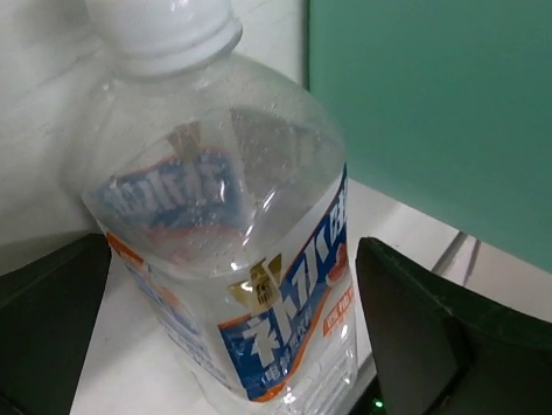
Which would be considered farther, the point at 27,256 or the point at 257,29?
the point at 257,29

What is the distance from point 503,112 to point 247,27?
3.54 inches

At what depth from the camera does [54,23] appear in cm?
10.9

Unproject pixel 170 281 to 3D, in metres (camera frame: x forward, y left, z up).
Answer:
(0.107, 0.025, -0.017)

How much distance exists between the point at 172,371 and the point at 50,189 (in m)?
0.12

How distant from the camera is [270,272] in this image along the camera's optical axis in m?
0.11

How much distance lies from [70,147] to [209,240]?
5.5cm

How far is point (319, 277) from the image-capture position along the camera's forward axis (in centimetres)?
13.0

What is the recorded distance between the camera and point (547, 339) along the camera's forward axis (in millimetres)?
69

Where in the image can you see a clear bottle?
(254, 295)

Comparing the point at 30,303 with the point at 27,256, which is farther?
the point at 27,256

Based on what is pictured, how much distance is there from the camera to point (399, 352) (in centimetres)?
10.8

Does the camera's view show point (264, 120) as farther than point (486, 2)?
No

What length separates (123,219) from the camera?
108mm

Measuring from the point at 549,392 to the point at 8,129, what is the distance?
121mm

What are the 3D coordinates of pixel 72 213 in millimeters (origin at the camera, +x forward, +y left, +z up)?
(135, 62, -2)

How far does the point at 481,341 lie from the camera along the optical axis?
0.07m

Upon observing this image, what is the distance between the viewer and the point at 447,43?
0.15 meters
